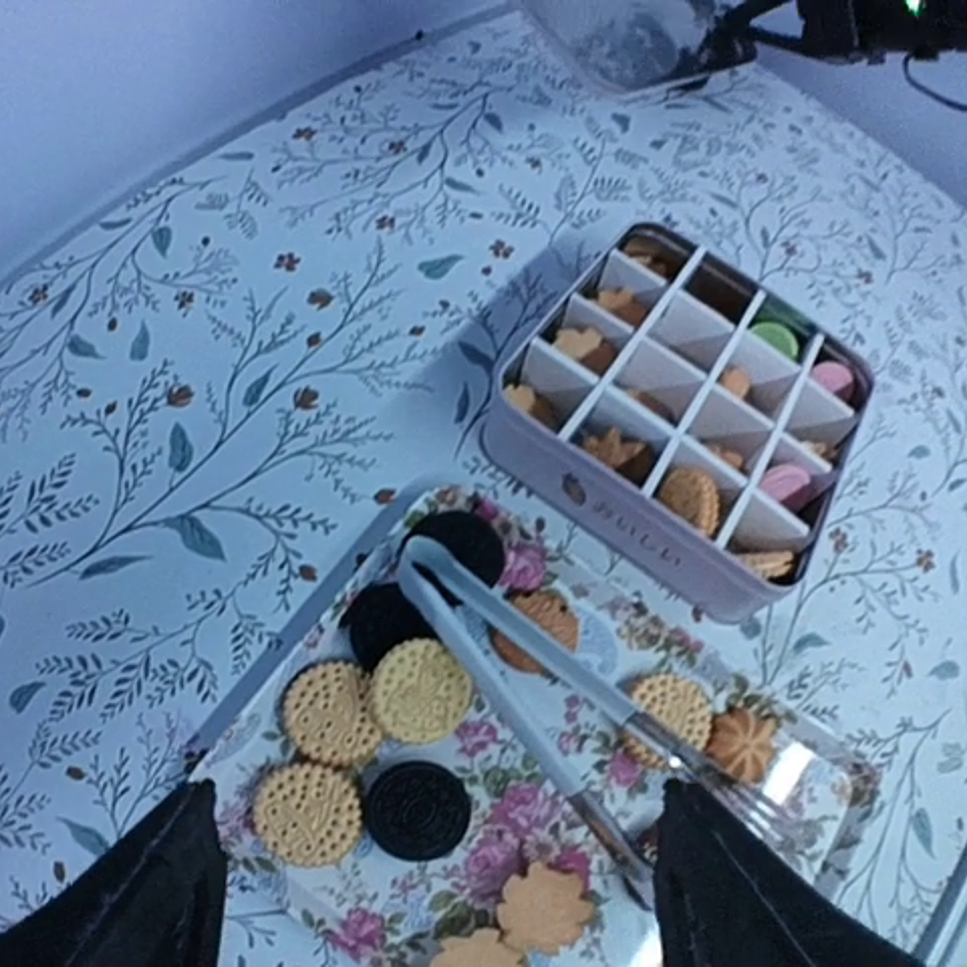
**In a list sorted by increasing x-coordinate, would an object exactly at the image centre come after or before the tan dotted cookie at x=307, y=810?**
after

**To shift the view from the brown cookie at x=544, y=609 toward the tan dotted cookie at x=307, y=810, should the camera pan right or left?**
left

